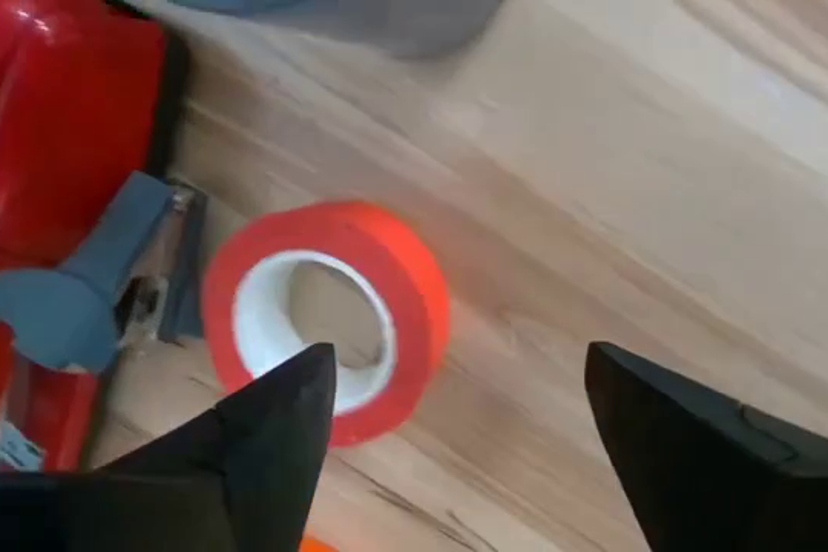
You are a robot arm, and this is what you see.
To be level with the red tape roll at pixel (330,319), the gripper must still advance 4cm.
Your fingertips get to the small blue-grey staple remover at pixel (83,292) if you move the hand 9cm left, 1cm up and 1cm forward.
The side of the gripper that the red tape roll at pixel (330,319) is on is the left.
